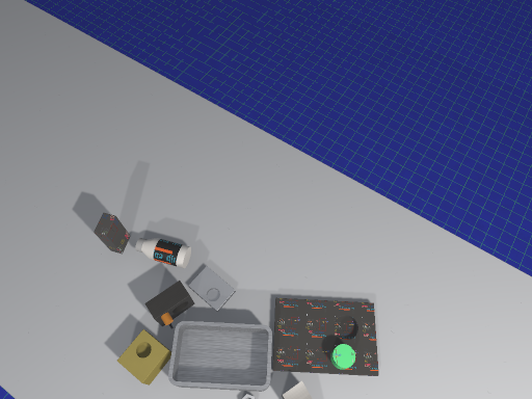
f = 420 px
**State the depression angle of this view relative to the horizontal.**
Roughly 63 deg.

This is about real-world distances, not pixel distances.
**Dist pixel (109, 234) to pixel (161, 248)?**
Roughly 4.3 in.

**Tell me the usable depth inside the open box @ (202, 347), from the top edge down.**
Roughly 1.9 in.

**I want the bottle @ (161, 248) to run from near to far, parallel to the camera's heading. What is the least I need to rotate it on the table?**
Roughly 76 deg.

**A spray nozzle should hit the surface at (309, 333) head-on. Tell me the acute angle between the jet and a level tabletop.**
Roughly 90 deg.

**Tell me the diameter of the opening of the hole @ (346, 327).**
Roughly 1.9 in.

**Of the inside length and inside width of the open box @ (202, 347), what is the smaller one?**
Roughly 4.0 in.

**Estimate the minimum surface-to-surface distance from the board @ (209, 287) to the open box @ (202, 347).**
Roughly 1.2 in.

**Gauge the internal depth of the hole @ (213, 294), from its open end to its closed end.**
Roughly 0.3 in.

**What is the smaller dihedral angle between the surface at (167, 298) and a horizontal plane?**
Roughly 0 deg.

